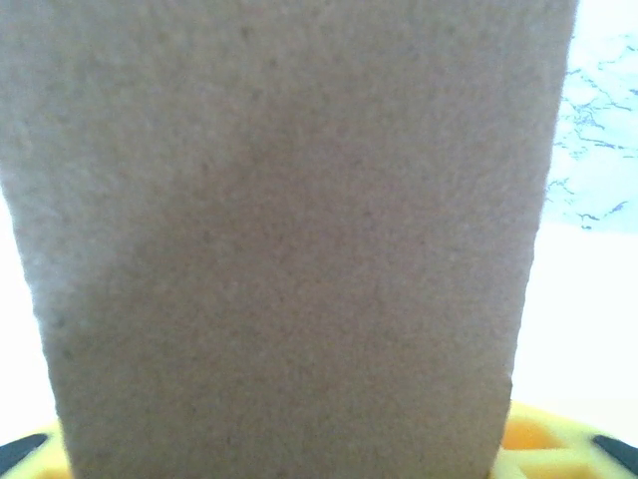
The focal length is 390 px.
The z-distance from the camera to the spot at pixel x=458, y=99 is 1.8 inches.
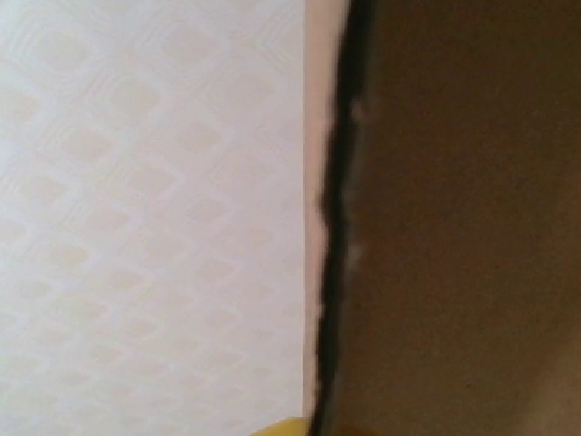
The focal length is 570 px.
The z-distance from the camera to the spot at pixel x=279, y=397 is 24.2 inches.
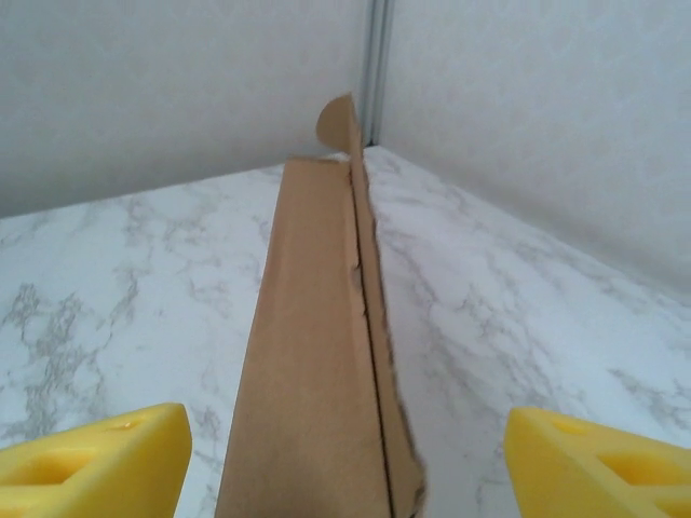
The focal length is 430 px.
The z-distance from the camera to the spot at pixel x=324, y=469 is 4.9 inches.
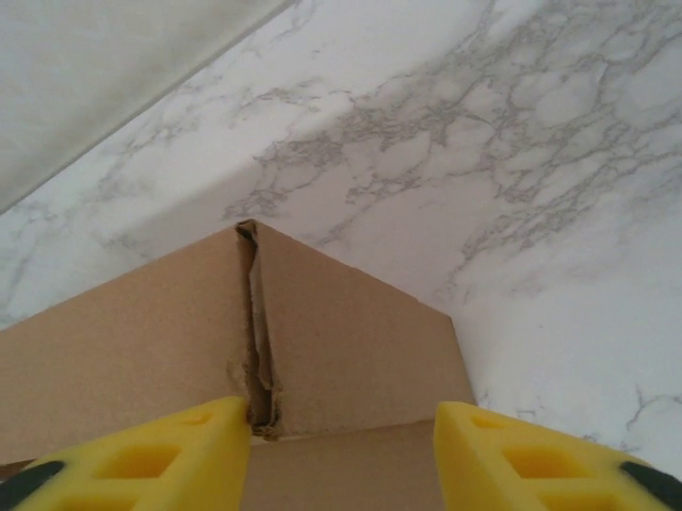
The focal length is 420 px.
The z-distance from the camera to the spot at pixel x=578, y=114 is 8.7 inches.
